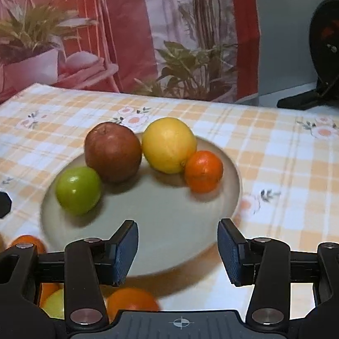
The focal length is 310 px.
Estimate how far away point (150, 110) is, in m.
0.473
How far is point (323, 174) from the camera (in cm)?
30.4
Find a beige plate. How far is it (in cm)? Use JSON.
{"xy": [159, 224], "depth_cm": 27.7}
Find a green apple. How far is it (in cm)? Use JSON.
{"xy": [77, 188], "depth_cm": 27.8}
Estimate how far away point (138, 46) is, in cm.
80.0
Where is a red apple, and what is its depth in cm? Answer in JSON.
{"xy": [114, 150], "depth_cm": 30.1}
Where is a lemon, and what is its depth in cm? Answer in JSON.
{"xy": [169, 145], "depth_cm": 30.5}
